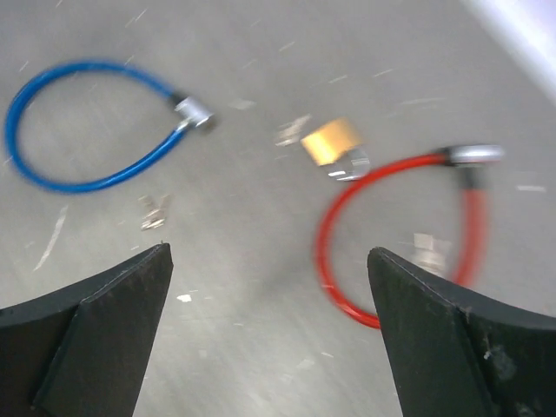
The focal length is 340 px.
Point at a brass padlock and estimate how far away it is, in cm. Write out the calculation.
Pixel: (334, 141)
Opposite edges: (322, 127), (355, 179)
Size in the image = sqrt((355 - 322)**2 + (179 - 127)**2) = 62 px
Real size ~ 7.2 cm
Depth = focal length * real size / size in the image = 340 * 7.2 / 62 = 39.5 cm
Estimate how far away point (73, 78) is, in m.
0.434
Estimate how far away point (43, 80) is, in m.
0.431
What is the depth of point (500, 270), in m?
0.382
